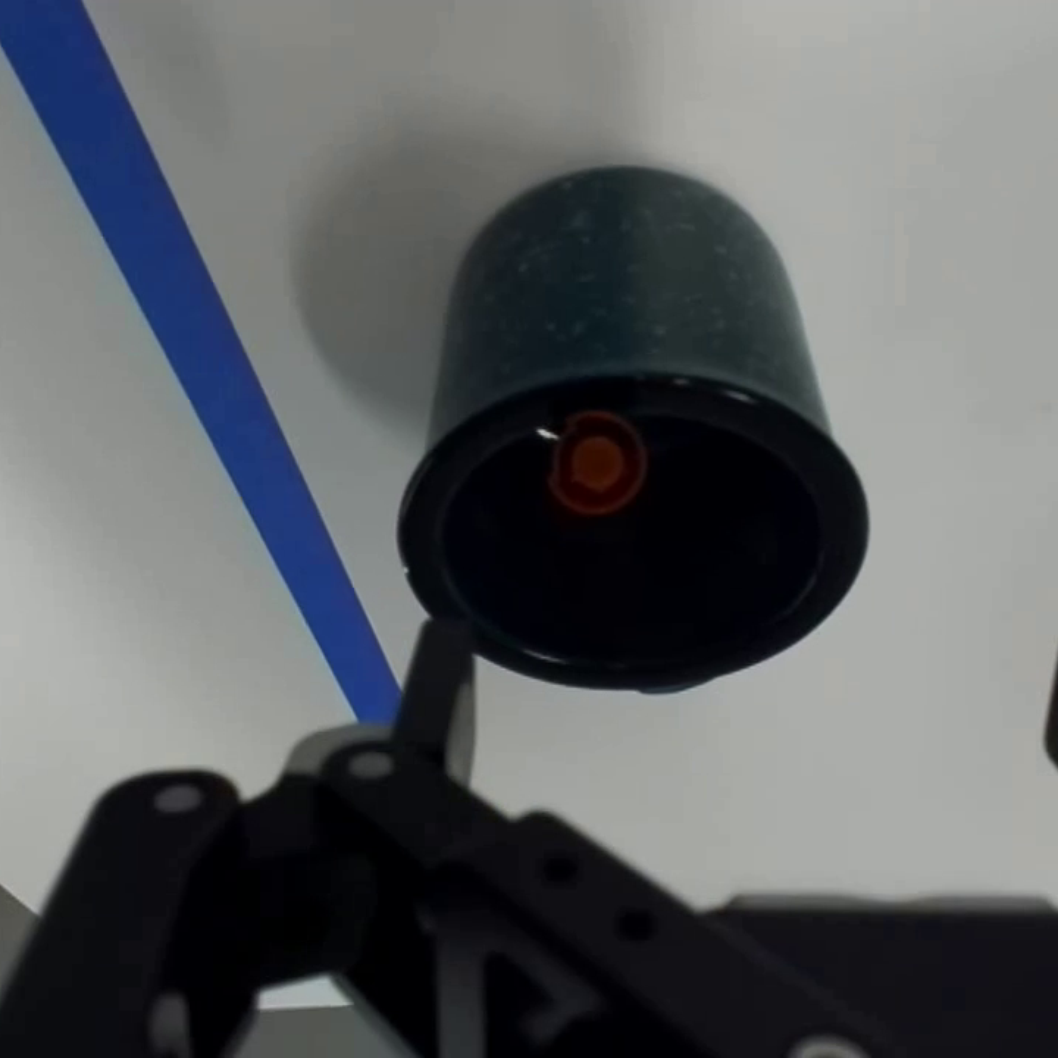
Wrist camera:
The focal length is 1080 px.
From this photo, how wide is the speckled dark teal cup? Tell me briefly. I'd say 95mm.
